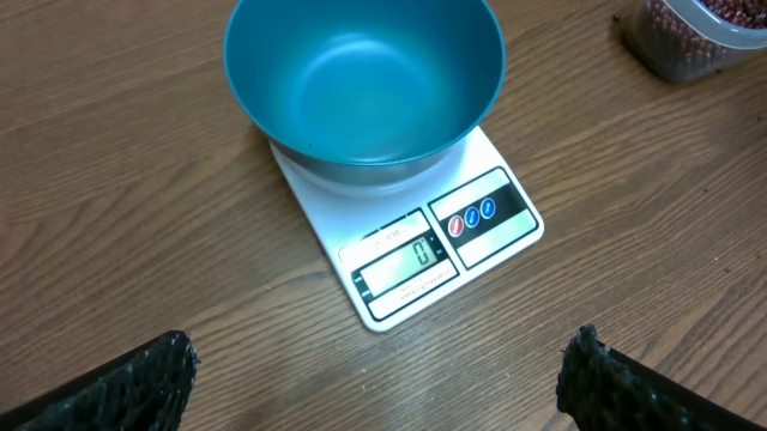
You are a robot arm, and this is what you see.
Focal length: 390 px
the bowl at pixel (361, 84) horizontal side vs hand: Left
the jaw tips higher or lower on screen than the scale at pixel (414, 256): Lower
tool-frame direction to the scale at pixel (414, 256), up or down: Down
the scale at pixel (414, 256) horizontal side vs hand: Right
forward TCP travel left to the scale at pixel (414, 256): 16.0 centimetres
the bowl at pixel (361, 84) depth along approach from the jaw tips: 23.6 centimetres
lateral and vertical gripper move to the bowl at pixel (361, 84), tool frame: Left: 1.8 centimetres, up: 3.3 centimetres
